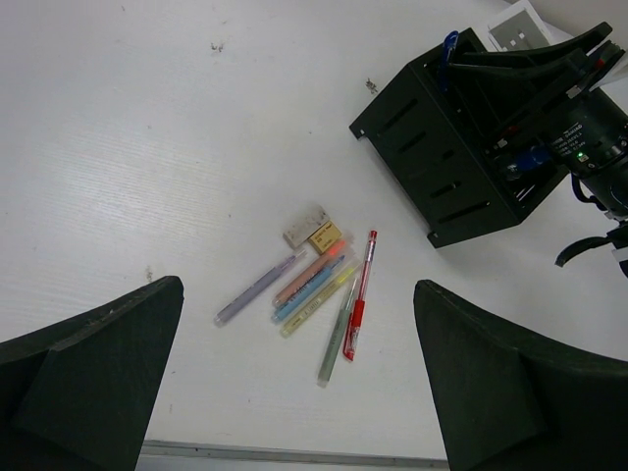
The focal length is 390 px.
> If I wanted my jaws lined up with the grey-green marker @ (347, 303), how far would I slide sideways?
Options: left: 2 inches | right: 2 inches
right: 2 inches
> Looking at the image, is the blue marker @ (321, 277) situated on the gripper's left or right?
Options: left | right
right
> Compute the distance along the gripper's forward axis from the finger tips to the grey-green marker @ (347, 303).
Options: 5 inches | 11 inches | 49 inches | 23 inches
5 inches
> distance gripper fingertips→the yellow marker @ (301, 316)?
Options: 18 inches | 10 inches
10 inches
> Let me know the depth of the blue marker @ (321, 277).
Options: 9 inches | 16 inches
16 inches
